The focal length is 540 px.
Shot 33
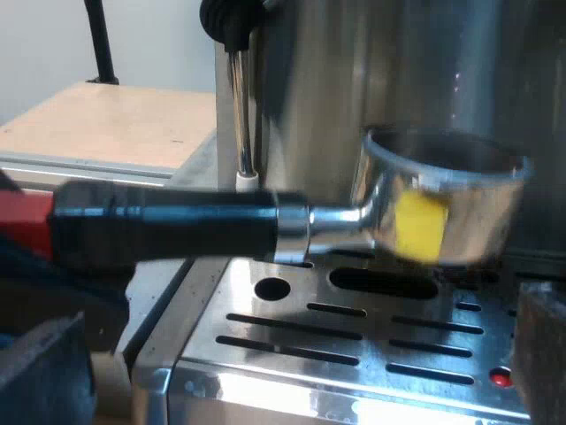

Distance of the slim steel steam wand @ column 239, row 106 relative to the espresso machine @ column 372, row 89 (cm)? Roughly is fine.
Approximately 7 centimeters.
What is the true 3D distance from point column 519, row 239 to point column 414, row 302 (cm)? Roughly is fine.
Approximately 8 centimeters.
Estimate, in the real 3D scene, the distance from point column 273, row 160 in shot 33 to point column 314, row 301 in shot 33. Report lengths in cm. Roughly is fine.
Approximately 9 centimeters.
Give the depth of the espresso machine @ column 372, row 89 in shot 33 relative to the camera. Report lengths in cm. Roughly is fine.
Approximately 28 centimeters.
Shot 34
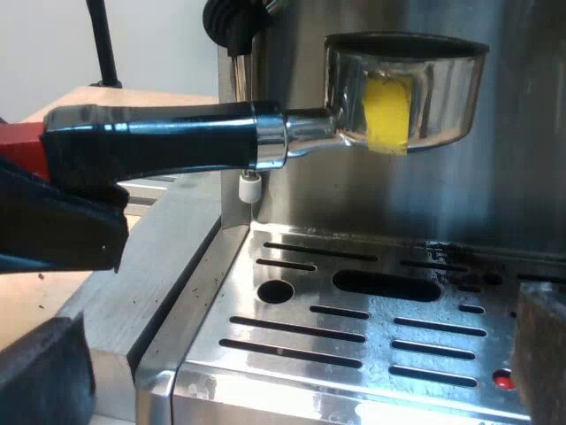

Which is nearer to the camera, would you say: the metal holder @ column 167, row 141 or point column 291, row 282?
The metal holder @ column 167, row 141.
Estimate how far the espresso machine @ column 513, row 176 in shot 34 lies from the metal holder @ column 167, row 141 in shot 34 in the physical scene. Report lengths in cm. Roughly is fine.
Approximately 19 centimeters.
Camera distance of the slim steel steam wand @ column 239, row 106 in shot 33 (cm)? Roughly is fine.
Approximately 29 centimeters.
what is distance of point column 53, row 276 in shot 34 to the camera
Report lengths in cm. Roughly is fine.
Approximately 40 centimeters.
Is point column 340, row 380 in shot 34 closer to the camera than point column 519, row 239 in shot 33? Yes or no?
Yes.
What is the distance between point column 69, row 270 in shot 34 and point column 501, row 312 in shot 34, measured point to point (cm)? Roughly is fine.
Approximately 20 centimeters.
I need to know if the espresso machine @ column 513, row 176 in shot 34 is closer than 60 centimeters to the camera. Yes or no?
Yes.
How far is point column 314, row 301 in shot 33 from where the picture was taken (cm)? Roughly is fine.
Approximately 28 centimeters.
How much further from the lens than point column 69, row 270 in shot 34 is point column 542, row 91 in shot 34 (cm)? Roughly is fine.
Approximately 7 centimeters.
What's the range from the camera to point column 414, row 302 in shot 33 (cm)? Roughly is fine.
Approximately 28 centimeters.
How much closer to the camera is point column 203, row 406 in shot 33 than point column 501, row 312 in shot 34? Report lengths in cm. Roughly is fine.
4 centimeters.
